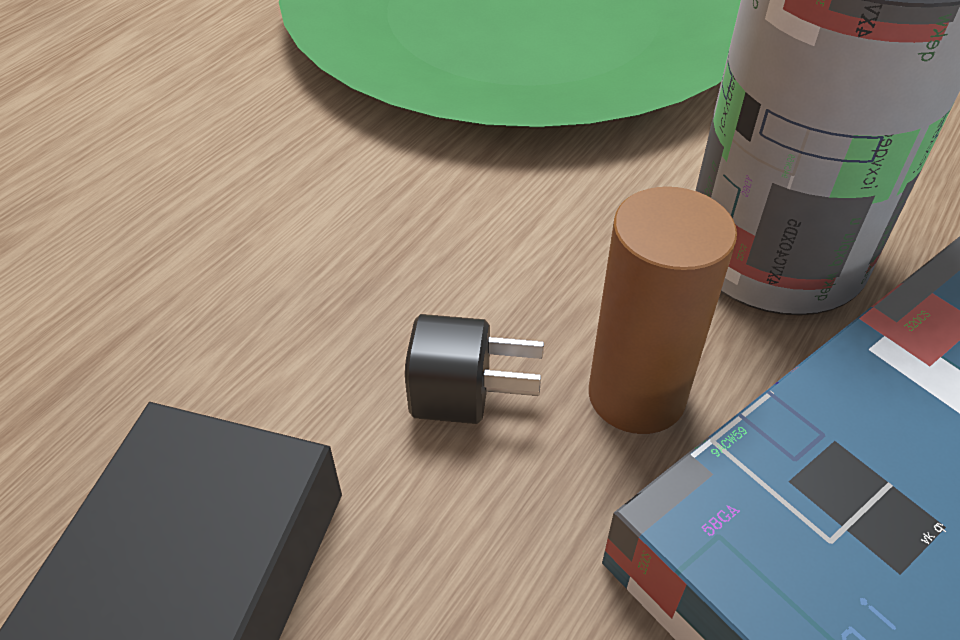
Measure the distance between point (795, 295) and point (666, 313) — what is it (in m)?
0.084

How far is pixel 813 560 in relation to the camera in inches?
8.19

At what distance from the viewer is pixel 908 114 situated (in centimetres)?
23.4

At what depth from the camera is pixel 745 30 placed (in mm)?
246

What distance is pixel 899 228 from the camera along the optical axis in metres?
0.329

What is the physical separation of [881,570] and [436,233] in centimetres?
19.0

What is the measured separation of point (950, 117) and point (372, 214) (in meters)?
0.253

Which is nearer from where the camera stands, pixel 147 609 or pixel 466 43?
pixel 147 609

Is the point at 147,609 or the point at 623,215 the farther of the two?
the point at 623,215

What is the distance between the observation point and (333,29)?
39.9cm

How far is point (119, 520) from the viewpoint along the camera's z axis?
218 millimetres

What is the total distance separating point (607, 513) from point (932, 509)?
0.276 feet

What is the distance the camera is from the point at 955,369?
246mm

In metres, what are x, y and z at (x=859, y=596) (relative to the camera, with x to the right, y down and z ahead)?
(0.089, 0.065, 0.202)

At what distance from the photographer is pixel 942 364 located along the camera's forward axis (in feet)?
0.811

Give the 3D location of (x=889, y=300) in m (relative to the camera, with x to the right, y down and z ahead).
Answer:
(0.125, -0.006, 0.264)
